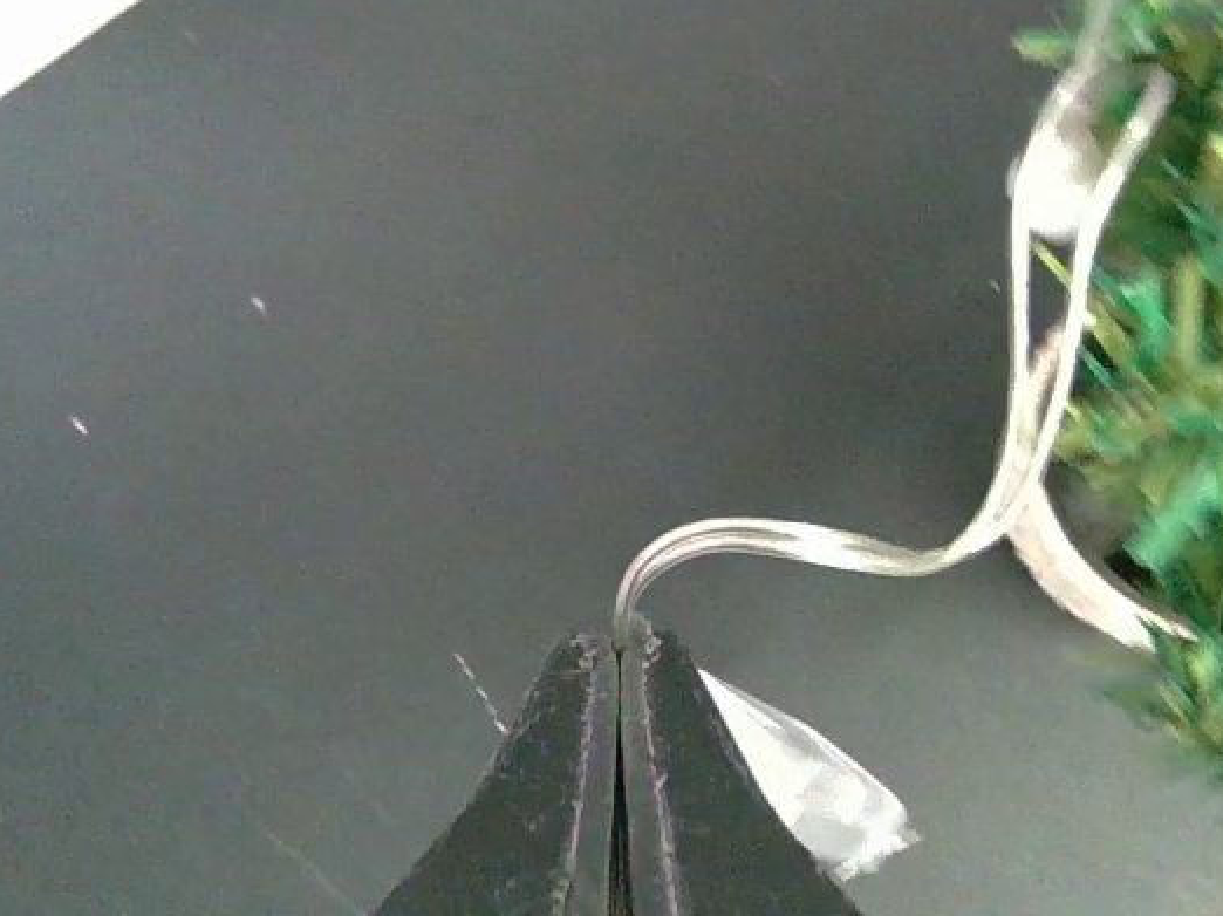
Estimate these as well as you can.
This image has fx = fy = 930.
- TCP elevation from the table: 22 centimetres
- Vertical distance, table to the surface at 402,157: 0 centimetres
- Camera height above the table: 32 centimetres
